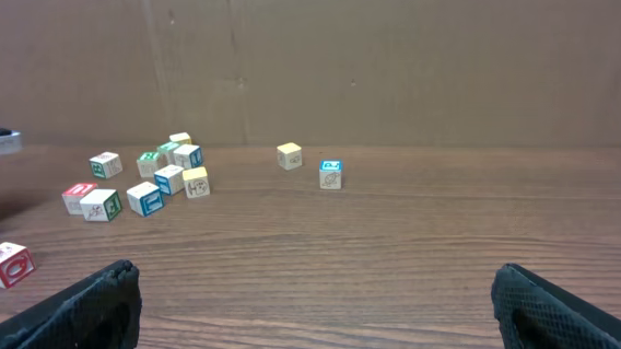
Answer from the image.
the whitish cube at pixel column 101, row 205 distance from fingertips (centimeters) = 43.7
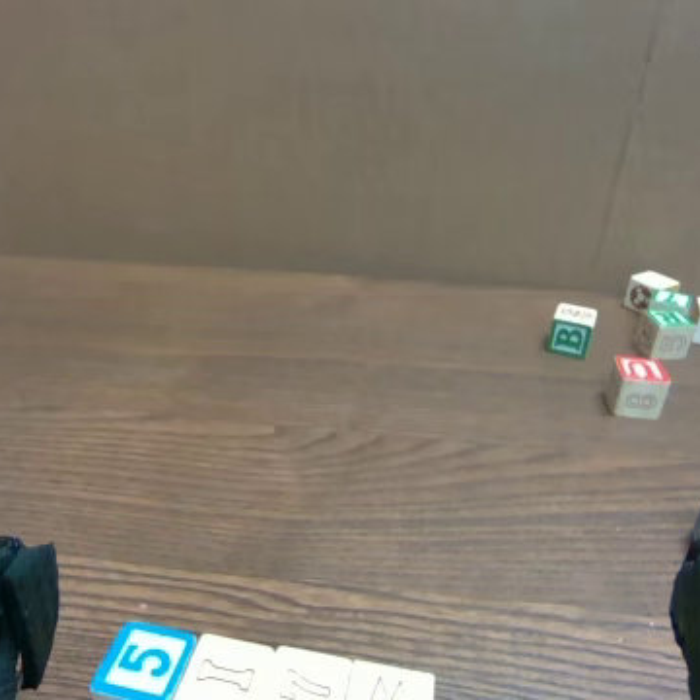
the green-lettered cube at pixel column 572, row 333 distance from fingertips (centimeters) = 43.8
